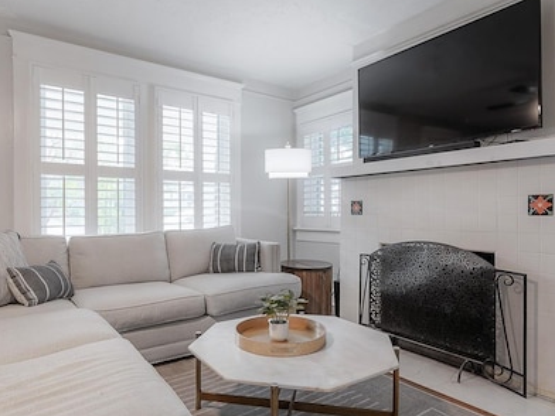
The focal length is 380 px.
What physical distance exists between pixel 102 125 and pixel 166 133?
1.87ft

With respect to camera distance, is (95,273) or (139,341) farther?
(95,273)

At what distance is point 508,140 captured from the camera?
2.42 meters

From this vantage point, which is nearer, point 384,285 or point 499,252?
point 499,252

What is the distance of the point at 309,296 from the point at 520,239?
171cm

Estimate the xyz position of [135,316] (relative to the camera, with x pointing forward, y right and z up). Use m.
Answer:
(2.34, -0.90, -0.69)

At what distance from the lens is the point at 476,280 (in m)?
2.31

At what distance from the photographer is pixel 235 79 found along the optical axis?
4.20 metres

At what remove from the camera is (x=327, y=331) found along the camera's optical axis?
194cm

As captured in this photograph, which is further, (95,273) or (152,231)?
(152,231)

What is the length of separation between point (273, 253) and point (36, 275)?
1.83m

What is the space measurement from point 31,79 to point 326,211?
2957 millimetres

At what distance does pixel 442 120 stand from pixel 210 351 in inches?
83.0

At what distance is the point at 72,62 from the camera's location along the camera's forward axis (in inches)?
125

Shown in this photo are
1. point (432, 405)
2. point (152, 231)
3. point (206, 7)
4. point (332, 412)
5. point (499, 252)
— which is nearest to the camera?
point (332, 412)

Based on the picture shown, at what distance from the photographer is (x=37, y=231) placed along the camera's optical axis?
2965 millimetres

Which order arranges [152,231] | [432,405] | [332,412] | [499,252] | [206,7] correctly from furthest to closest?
[152,231] > [206,7] > [499,252] > [432,405] > [332,412]

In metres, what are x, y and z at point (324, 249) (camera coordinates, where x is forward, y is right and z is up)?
(4.25, 0.52, -0.48)

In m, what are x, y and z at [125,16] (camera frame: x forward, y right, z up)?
(2.95, -1.15, 1.42)

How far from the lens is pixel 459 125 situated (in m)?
2.56

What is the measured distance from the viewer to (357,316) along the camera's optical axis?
3.24 meters

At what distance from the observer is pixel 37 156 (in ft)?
9.82

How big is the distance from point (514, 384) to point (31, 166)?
366cm
